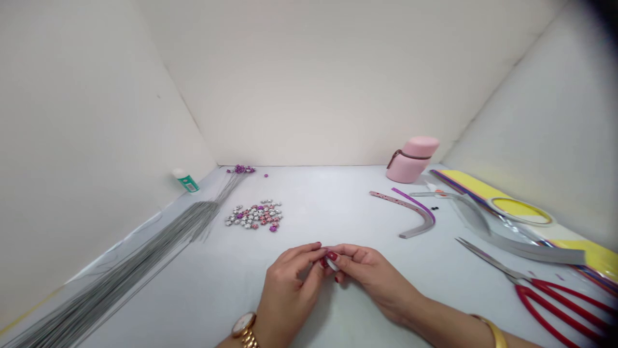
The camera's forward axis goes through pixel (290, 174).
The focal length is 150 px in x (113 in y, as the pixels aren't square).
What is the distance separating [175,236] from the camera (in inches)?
12.06

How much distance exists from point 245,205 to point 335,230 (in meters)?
0.220

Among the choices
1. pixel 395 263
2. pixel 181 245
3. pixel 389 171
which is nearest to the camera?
pixel 395 263

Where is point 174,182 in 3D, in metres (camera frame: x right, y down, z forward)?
(-0.330, 0.030, 0.428)

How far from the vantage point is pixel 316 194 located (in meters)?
0.405

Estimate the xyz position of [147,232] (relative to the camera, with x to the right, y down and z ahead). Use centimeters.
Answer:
(-30.2, 16.3, 31.6)

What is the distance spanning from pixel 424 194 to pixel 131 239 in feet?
2.247

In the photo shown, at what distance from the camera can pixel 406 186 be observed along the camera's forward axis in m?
0.425

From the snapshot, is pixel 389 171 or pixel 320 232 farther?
pixel 389 171

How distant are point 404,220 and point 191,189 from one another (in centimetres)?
53.0

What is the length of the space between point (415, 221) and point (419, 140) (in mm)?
258

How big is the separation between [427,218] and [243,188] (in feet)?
1.479

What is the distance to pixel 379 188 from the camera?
1.380ft

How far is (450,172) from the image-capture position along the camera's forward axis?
659 mm

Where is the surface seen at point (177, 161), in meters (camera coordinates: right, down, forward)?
(-0.326, -0.047, 0.432)

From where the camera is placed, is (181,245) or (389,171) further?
(389,171)

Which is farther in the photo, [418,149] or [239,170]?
[239,170]

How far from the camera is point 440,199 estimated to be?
0.376 metres

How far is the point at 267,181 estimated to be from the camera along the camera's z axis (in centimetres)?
46.8

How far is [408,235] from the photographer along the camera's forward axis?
11.49 inches

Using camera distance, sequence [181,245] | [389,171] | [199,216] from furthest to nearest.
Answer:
1. [389,171]
2. [199,216]
3. [181,245]

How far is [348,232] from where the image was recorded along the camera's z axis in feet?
0.993

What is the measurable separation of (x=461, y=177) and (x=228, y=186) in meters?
0.905
